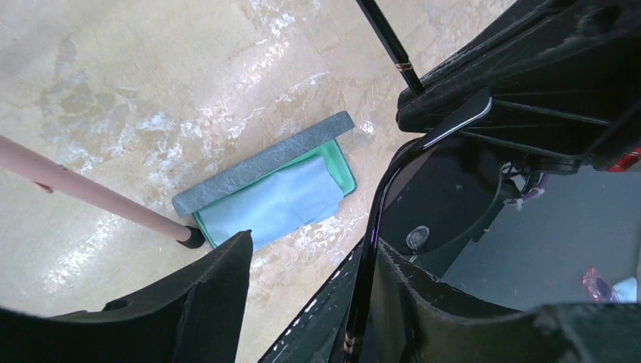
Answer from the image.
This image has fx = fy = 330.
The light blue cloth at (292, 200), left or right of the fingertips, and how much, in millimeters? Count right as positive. -26
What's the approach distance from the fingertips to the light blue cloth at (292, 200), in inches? 5
